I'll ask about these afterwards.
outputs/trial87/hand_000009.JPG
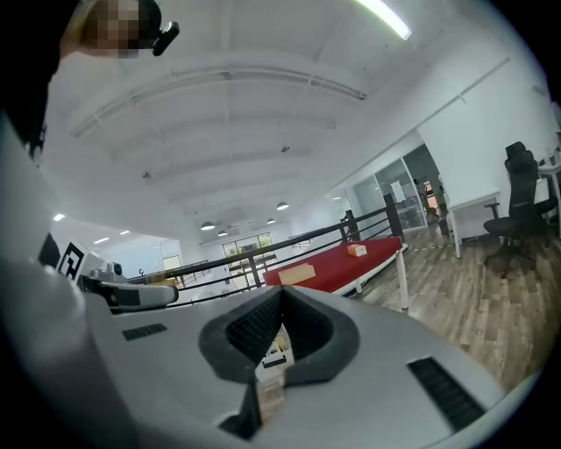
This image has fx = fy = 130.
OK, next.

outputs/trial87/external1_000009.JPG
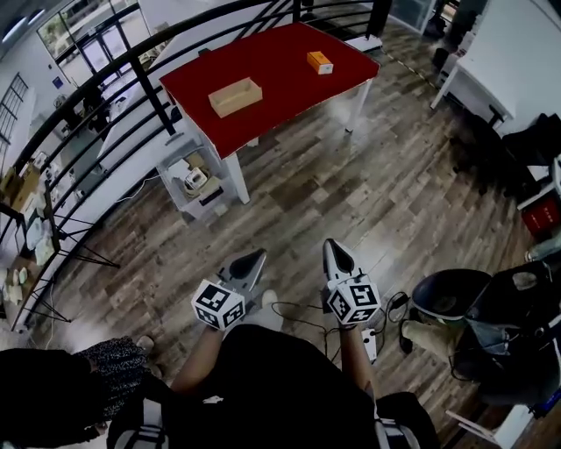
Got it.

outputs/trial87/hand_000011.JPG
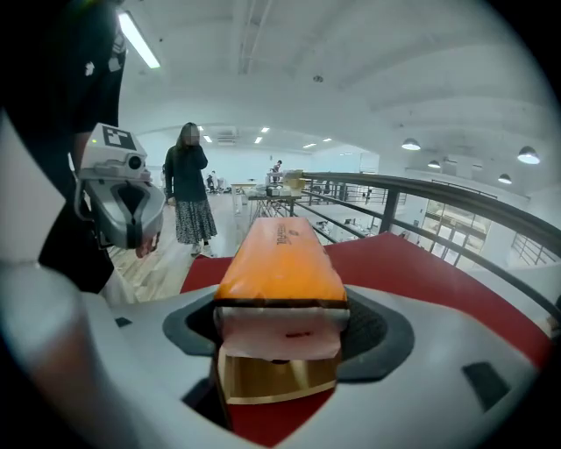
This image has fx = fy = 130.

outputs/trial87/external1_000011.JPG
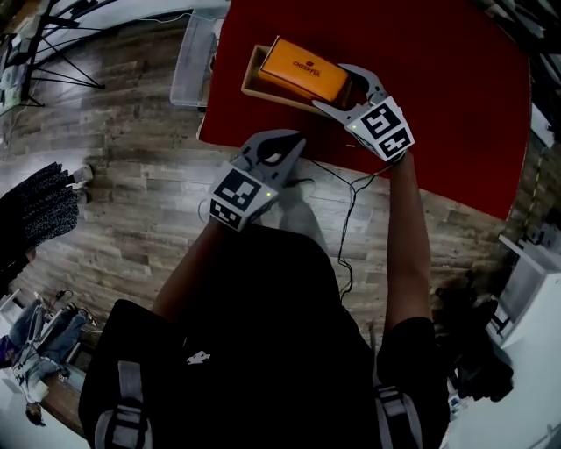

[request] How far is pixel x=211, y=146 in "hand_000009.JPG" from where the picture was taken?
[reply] 2.96 m.
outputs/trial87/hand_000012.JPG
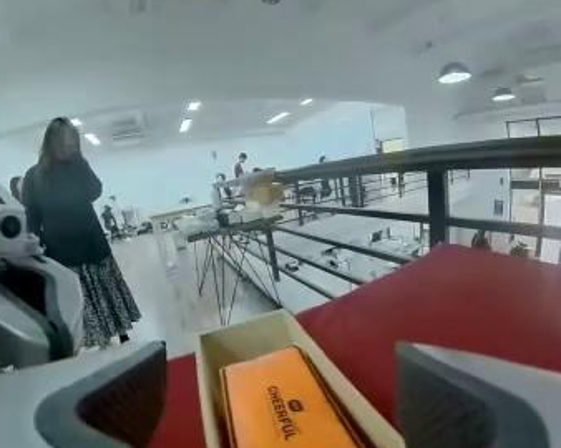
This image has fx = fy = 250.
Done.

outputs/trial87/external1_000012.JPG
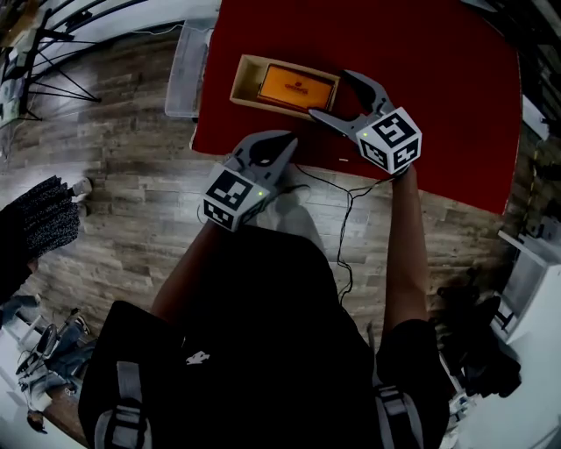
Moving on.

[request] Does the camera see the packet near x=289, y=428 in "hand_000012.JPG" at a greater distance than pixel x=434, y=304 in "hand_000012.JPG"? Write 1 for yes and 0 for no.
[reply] 0
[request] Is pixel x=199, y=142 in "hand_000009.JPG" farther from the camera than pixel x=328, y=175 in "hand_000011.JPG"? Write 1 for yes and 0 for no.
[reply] 1
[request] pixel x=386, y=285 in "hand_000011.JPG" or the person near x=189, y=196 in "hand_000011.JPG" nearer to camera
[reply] Pixel x=386, y=285 in "hand_000011.JPG".
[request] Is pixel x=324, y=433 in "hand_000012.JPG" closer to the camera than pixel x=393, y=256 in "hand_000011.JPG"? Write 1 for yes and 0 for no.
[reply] 1
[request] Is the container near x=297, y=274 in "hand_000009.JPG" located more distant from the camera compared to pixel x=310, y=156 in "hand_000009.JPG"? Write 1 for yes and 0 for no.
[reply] 0
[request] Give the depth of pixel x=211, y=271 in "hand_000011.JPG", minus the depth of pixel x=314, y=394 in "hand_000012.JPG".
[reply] 0.12 m.
